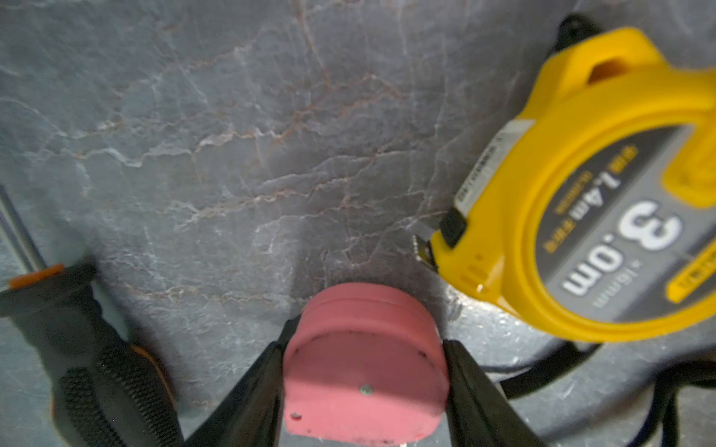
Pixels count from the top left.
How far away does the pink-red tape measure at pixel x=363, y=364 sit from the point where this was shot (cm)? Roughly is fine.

approximately 8 cm

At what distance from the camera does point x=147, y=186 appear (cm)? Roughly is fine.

approximately 9 cm

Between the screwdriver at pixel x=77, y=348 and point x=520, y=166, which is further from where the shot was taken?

the screwdriver at pixel x=77, y=348

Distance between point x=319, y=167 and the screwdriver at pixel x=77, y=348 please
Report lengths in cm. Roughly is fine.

approximately 11 cm

